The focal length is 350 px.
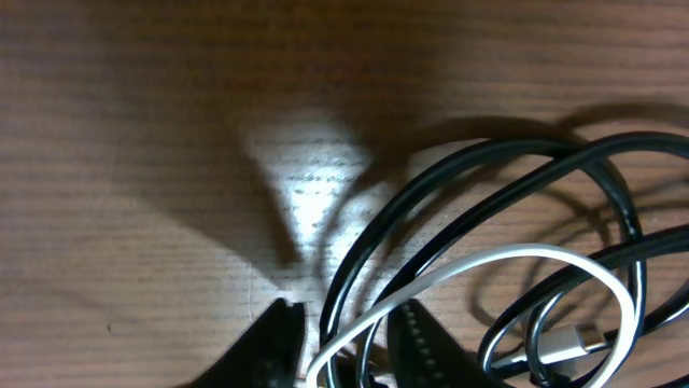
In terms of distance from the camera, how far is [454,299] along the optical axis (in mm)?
114

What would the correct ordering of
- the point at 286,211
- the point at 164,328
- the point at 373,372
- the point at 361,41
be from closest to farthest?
the point at 361,41 < the point at 286,211 < the point at 164,328 < the point at 373,372

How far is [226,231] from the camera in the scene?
8.7cm

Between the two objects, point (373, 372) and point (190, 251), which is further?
point (373, 372)

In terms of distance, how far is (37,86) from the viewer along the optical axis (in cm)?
6.2

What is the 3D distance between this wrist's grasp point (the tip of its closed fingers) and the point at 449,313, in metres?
0.043

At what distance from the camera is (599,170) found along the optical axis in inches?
3.33

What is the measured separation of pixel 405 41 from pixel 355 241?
48 millimetres

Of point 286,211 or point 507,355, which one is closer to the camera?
point 286,211

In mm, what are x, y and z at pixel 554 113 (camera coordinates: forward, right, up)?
(77, 46, 18)

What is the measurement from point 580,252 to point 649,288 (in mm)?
42

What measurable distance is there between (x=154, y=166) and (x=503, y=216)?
87mm

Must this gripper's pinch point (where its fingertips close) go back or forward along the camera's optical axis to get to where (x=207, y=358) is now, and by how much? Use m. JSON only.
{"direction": "forward", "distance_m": 0.023}

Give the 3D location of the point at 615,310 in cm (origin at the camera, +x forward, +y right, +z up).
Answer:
(12.9, 10.0, -4.3)

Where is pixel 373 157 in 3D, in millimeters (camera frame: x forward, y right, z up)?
(79, 6, 8)

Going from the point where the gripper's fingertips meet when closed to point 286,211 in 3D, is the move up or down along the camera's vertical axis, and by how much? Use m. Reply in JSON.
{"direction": "up", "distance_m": 0.030}

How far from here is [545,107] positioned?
7.6 centimetres

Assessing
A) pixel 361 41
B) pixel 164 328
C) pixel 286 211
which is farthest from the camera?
pixel 164 328

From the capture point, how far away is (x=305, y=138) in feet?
0.244

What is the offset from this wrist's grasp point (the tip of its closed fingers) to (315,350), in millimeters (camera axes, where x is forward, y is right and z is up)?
(25, -10, -20)

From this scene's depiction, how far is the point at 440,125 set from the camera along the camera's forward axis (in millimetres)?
76

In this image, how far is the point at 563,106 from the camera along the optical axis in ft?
0.251

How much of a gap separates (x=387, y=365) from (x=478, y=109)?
0.102 metres

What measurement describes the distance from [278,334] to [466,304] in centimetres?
6.7

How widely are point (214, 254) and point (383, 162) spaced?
0.164 feet

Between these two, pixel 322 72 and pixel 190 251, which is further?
pixel 190 251

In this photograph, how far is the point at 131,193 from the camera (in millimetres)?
77
